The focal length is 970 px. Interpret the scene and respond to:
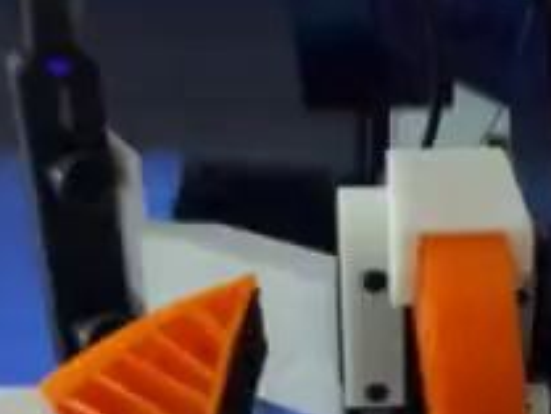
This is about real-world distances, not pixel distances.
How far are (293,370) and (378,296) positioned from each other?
6.8 centimetres

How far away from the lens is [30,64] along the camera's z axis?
1.114 ft

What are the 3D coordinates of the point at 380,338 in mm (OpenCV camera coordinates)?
(32, 40, 289)

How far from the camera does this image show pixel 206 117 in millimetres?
3411

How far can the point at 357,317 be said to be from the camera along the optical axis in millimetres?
287

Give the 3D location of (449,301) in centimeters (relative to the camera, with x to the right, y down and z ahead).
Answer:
(3.8, 2.1, 20.9)

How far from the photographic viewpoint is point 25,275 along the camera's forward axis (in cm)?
306.4

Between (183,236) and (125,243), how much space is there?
0.02 metres

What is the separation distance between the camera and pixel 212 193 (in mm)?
387

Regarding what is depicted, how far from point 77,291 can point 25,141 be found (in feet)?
0.19

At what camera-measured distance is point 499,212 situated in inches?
9.23

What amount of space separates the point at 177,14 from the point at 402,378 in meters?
3.53

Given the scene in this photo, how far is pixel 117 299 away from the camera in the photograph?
375mm

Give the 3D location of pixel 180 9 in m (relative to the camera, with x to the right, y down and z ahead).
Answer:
(-0.335, -0.734, 3.737)

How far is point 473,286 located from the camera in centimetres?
21.0

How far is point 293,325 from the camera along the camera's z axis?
0.33 m

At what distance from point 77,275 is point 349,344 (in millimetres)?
123
